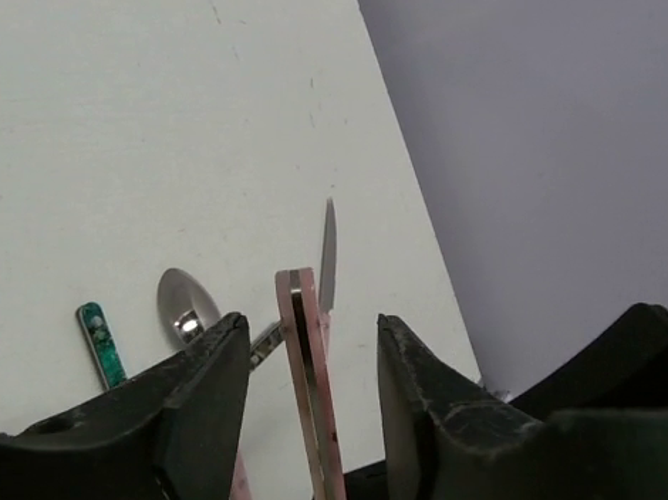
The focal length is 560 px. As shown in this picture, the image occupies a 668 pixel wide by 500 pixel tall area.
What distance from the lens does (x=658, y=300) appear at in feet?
2.17

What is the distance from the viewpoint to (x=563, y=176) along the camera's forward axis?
2.240 feet

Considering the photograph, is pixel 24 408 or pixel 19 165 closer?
pixel 24 408

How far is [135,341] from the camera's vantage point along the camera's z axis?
347mm

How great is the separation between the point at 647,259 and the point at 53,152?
2.079 ft

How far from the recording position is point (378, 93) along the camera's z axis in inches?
27.16

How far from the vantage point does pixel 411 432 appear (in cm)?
7.5

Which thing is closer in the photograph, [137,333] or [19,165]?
[19,165]

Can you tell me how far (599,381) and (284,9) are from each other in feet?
1.66

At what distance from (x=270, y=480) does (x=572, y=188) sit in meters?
0.50

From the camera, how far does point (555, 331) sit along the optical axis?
28.91 inches

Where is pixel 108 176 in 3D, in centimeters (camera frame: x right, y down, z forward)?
(-14.6, -4.7, 36.0)

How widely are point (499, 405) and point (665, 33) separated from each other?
0.66m

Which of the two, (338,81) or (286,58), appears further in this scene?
(338,81)

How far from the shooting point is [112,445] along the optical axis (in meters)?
0.06

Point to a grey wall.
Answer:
(599, 88)

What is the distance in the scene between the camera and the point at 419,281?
667 millimetres

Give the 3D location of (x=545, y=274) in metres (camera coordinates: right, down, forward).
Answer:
(0.274, 0.032, 0.722)
